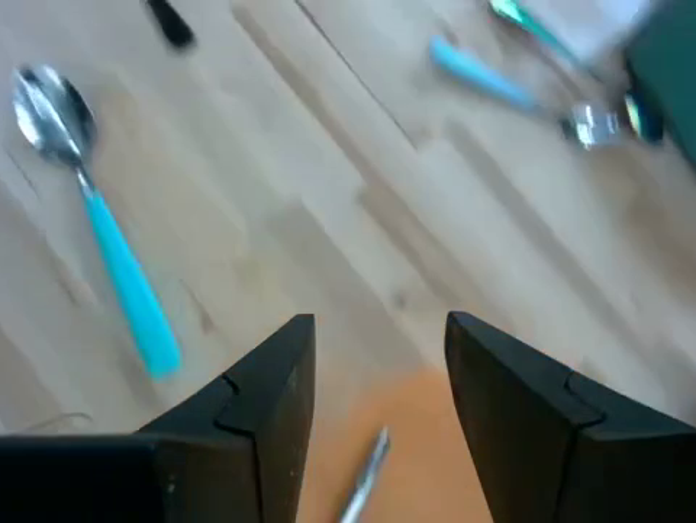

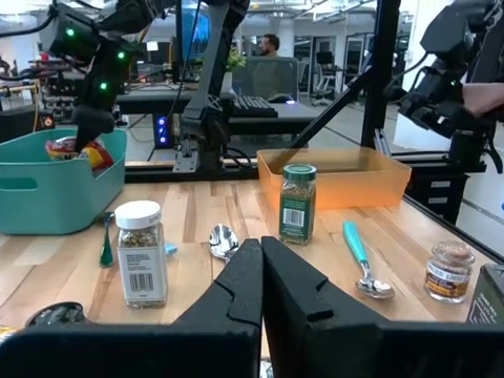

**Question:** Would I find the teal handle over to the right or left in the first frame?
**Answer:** left

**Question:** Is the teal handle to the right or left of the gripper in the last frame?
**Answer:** right

